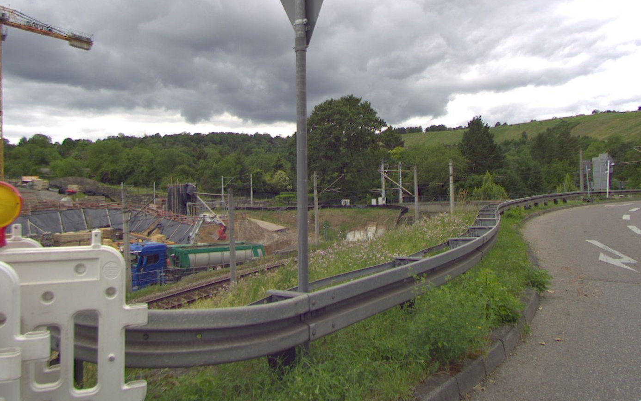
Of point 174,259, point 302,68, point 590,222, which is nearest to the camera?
point 302,68

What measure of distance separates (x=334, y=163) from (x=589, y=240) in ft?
223

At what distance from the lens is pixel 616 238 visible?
12.9m

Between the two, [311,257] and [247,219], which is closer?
[311,257]

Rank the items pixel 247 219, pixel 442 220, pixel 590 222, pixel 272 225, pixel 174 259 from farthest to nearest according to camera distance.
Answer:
pixel 272 225 > pixel 247 219 > pixel 174 259 > pixel 590 222 > pixel 442 220

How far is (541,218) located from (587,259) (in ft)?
36.0

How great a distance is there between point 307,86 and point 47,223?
73.4 m

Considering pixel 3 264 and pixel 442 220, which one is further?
pixel 3 264

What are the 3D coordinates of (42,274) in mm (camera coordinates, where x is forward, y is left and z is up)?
(37028, 23239, -5982)

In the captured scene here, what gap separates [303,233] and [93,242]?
27.3 metres

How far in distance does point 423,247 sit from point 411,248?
0.73 m

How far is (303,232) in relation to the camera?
6511 cm

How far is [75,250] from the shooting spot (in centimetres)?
4546

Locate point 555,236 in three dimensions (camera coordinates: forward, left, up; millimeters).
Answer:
(13059, -6298, -920)

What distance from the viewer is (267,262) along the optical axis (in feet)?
108

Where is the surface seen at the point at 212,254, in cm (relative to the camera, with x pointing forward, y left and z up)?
(3394, 809, -386)

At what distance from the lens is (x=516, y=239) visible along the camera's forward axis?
10.6m

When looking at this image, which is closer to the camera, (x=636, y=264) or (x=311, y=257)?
(x=636, y=264)

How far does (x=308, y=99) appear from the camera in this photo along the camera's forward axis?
133 inches

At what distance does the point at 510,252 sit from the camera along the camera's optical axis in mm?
8403

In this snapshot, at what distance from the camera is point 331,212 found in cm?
6727

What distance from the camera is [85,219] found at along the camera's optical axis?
68212 millimetres

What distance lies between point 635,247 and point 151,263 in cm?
2665
